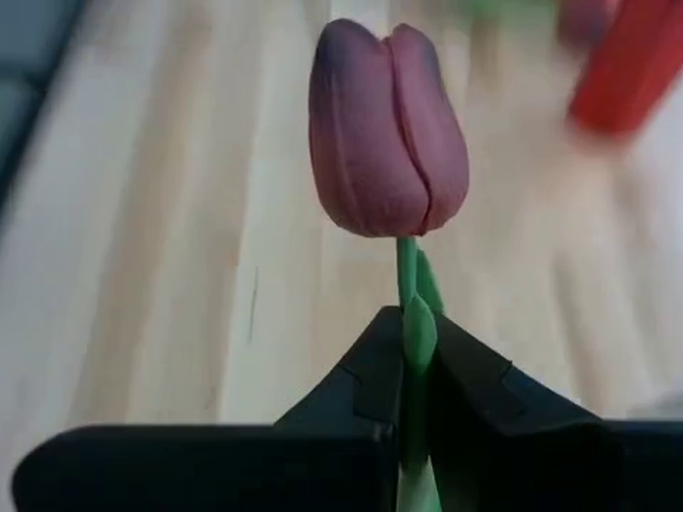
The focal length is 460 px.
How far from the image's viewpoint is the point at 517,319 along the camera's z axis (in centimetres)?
24.2

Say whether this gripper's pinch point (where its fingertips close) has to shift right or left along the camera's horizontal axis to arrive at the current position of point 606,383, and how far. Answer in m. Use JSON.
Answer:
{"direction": "right", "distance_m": 0.117}

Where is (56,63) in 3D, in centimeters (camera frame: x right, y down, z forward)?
(-20.9, -14.2, 34.7)

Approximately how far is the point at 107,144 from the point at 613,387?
334mm

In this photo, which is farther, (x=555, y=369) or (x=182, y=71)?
(x=182, y=71)

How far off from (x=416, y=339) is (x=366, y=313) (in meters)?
0.161

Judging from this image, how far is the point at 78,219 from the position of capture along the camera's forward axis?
281 millimetres

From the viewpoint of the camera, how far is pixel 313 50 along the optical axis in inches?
13.64

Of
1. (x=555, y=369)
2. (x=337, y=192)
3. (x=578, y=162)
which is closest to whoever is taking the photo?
(x=337, y=192)

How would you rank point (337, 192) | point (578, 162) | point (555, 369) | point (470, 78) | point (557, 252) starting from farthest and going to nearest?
point (470, 78) → point (578, 162) → point (557, 252) → point (555, 369) → point (337, 192)

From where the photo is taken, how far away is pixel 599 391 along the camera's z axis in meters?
0.222

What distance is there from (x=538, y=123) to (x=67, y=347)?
318 millimetres

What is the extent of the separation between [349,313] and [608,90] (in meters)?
0.200

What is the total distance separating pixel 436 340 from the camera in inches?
3.30

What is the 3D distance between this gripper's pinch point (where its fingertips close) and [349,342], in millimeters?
135

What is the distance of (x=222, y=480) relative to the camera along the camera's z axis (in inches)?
1.34

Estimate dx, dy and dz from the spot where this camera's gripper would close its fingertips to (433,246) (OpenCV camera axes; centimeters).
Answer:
(3.6, -2.3, 15.7)

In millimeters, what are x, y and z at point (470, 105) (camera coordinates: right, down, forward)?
(92, -107, 318)

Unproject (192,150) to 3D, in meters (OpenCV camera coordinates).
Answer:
(-0.096, -0.069, 0.304)

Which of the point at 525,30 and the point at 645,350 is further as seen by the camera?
the point at 525,30

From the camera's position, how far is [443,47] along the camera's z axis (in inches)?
13.69

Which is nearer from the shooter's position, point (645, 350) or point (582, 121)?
point (645, 350)

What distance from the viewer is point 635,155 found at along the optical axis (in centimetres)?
29.3

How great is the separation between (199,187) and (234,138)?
4.3 cm

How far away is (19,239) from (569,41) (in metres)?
0.386

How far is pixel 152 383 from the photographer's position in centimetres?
23.3

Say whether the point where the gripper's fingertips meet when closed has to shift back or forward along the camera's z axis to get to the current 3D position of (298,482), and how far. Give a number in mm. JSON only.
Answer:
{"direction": "back", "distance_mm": 75}
